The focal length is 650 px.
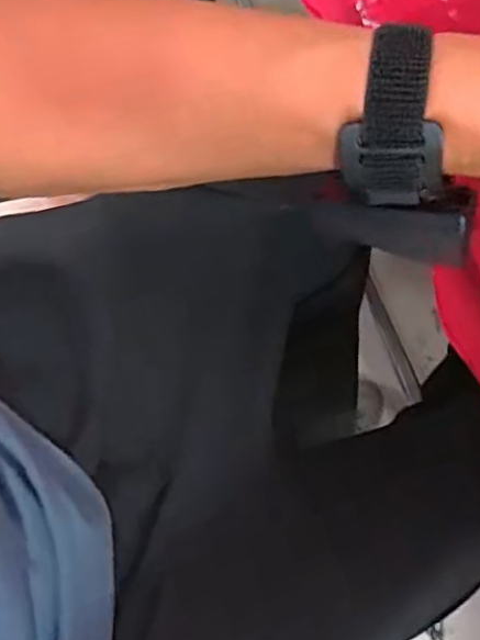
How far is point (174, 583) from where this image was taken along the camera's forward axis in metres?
0.45

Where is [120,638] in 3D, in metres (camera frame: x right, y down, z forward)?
(-0.064, 0.178, 0.432)

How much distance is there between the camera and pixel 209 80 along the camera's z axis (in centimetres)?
21.5

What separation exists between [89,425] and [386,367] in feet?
2.07

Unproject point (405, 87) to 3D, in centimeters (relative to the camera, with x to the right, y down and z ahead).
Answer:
(5.3, -7.6, 19.7)

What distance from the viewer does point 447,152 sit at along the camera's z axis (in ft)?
0.67

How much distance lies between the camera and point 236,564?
1.520ft

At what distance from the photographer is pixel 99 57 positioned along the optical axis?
0.22 m

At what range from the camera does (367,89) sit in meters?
0.20

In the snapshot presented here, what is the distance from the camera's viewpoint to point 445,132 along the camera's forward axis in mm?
201

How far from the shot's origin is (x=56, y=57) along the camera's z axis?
0.22 m

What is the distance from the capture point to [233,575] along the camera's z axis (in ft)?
1.51

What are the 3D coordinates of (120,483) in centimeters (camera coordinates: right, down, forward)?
(-6.9, 9.4, 43.5)

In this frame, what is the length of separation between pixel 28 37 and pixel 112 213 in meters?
0.28
